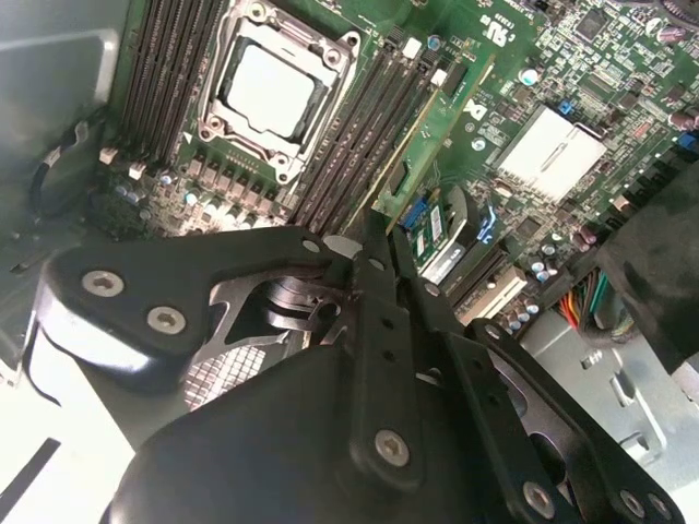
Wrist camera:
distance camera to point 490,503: 2.6 inches.
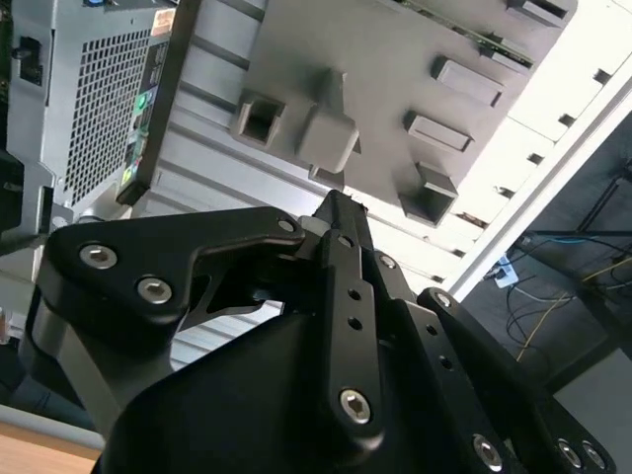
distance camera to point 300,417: 2.6 inches.
